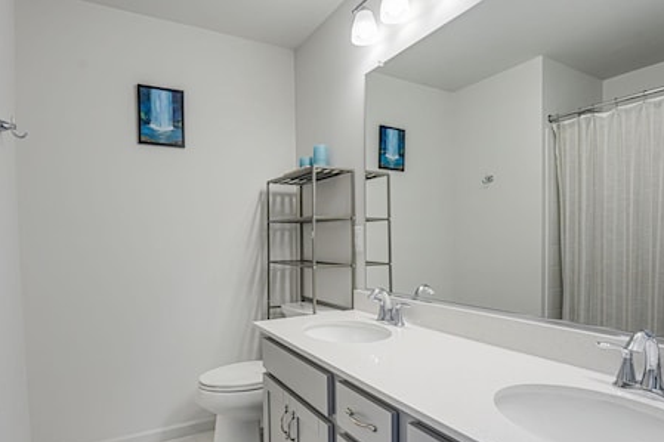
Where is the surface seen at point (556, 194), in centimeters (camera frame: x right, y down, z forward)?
(68, -7, 122)

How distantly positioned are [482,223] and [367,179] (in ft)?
2.35

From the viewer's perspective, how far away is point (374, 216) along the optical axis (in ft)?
6.50

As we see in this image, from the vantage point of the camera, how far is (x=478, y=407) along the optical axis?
828mm

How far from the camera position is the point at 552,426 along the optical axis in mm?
919

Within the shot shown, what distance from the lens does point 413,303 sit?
170 cm

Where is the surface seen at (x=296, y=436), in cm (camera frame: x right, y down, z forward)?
(-13, 80, 135)

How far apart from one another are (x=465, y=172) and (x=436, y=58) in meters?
0.50

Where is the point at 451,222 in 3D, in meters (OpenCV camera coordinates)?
(0.48, 0.01, 1.58)

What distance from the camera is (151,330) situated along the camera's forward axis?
2.17m

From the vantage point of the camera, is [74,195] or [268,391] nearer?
[268,391]

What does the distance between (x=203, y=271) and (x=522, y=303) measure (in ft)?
5.89

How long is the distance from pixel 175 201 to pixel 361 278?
1.20 meters

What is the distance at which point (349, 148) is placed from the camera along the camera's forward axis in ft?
7.14

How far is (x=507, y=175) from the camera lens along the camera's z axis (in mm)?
1377

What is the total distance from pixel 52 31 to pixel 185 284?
1504 mm

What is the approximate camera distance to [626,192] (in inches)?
41.7

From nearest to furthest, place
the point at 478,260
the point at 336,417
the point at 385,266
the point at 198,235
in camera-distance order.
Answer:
the point at 336,417, the point at 478,260, the point at 385,266, the point at 198,235

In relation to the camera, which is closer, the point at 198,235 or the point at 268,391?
the point at 268,391

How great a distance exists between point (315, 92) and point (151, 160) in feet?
3.55

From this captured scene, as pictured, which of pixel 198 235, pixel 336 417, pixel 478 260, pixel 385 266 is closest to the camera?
pixel 336 417

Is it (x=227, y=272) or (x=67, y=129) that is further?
(x=227, y=272)

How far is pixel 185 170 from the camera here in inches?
91.8
